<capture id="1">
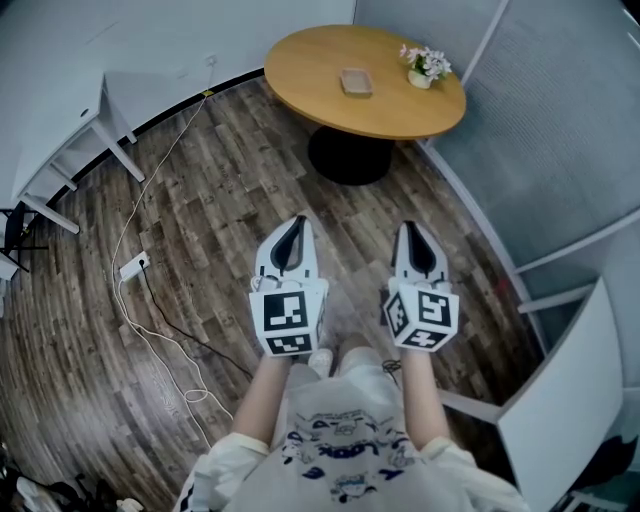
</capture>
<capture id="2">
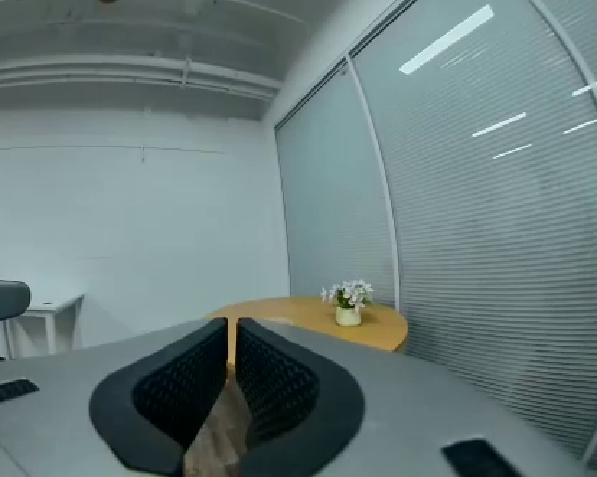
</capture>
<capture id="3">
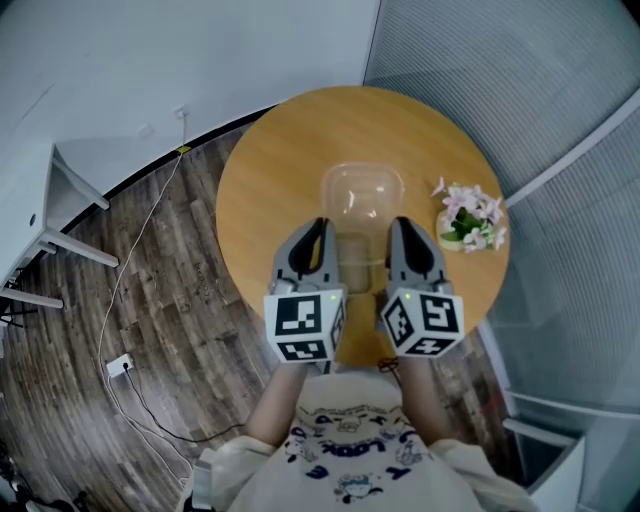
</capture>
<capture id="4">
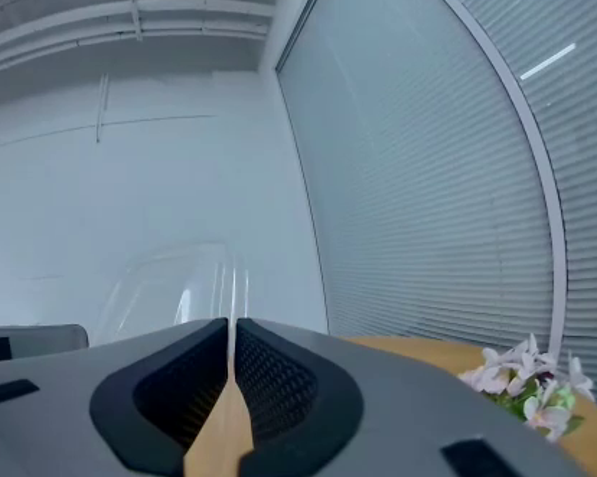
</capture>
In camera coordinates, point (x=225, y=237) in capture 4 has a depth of 1.30m.
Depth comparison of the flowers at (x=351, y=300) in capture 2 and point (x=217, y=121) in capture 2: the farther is point (x=217, y=121) in capture 2.
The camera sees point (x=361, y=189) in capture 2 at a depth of 1.37m.
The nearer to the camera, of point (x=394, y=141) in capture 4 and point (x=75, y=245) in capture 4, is point (x=394, y=141) in capture 4.
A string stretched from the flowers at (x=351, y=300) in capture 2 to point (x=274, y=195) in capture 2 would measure 1.45m.
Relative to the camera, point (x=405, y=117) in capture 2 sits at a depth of 1.06m.
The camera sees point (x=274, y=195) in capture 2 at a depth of 2.12m.
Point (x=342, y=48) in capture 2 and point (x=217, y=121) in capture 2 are 1.45m apart.
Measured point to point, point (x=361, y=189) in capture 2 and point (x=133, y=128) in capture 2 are 2.07m apart.
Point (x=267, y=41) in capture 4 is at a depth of 1.25m.
